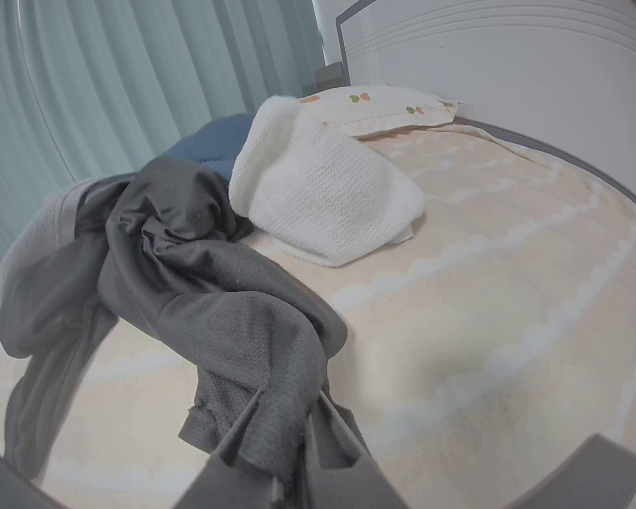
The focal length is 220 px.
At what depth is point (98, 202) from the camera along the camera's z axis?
15.9 cm

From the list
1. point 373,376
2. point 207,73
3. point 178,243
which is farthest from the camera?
point 207,73

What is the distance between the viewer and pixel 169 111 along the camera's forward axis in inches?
36.47

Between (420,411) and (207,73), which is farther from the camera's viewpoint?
(207,73)

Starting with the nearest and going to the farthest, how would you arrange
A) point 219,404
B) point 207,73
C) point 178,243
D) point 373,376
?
point 219,404 < point 373,376 < point 178,243 < point 207,73

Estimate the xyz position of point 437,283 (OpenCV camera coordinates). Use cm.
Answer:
(7.6, 1.7, 13.3)

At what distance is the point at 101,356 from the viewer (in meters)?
0.11

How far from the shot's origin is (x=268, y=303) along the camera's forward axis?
0.297 feet

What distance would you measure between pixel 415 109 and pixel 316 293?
516mm

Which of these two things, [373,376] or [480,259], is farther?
[480,259]

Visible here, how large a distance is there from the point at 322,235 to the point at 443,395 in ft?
0.38

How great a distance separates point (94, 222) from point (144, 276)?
0.502 feet

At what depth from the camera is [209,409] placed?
68 mm

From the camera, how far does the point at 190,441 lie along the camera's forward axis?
0.193ft

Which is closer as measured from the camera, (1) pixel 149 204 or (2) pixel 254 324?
(2) pixel 254 324

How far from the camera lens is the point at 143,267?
0.366 feet

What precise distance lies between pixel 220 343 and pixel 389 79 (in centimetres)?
88.1

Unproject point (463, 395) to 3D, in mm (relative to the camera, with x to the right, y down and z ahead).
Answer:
(69, 62, 81)

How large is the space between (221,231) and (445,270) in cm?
16.9

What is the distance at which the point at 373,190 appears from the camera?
153 mm

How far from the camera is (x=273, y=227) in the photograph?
0.16 meters

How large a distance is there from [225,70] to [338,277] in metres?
1.36

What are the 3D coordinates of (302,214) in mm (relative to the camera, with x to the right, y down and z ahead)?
(-10, -27, 149)
